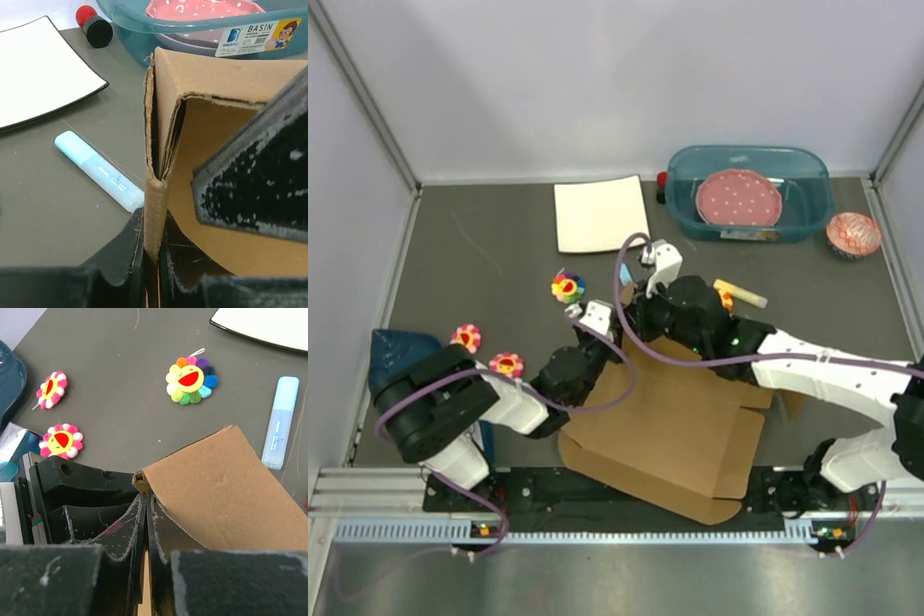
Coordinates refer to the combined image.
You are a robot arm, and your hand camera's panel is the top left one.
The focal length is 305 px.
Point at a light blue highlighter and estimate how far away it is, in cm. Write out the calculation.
Pixel: (99, 169)
Opposite edges: (92, 179), (108, 161)
Span in the image = √((108 − 92)² + (179 − 161)²) = 24 px
Physical span ≈ 2.3 cm
Distance from the camera = focal length × physical span ÷ span in the image = 305 × 2.3 ÷ 24 = 29.2 cm
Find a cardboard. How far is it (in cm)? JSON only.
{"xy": [240, 99], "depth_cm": 6.8}
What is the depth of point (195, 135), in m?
0.143
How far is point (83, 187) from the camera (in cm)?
29.6
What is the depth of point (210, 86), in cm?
7.5
